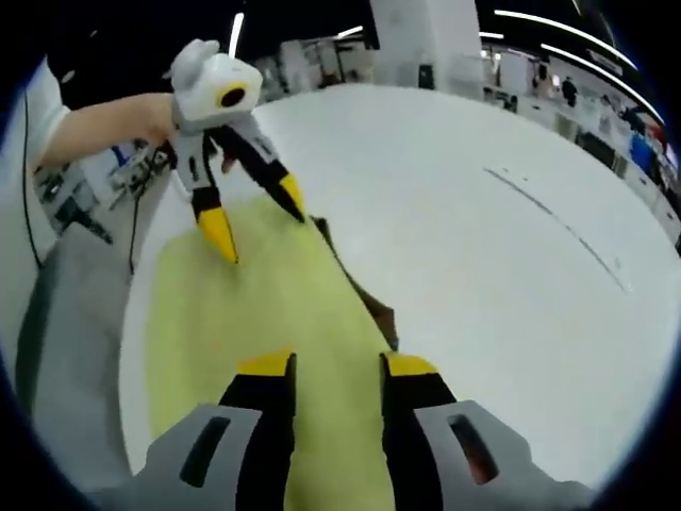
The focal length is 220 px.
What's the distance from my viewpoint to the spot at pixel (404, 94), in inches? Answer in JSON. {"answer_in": 30}
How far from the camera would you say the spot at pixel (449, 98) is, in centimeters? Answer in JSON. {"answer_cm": 68}
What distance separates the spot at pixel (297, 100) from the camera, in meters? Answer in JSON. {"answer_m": 1.09}
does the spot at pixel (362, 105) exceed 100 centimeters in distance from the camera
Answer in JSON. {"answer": false}
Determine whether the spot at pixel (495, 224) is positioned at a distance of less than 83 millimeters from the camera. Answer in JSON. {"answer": false}
